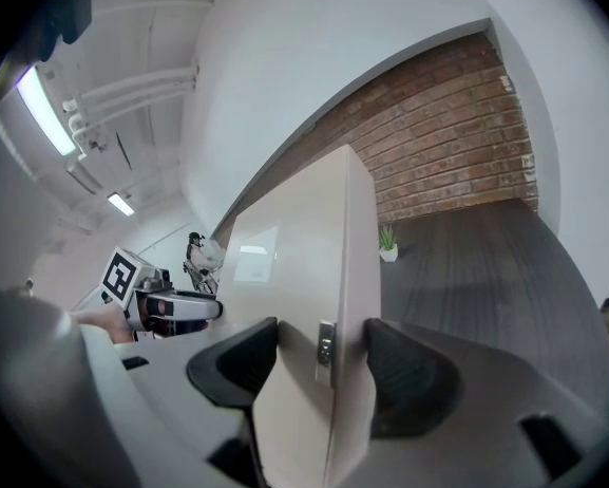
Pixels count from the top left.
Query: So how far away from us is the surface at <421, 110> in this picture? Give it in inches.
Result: 16.4in.
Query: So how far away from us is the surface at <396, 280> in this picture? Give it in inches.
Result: 16.5in.
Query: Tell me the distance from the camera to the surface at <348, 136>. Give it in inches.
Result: 27.5in.
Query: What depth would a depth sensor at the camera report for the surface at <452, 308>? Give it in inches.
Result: 9.5in.
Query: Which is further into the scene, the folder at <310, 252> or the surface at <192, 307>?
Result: The surface at <192, 307>.
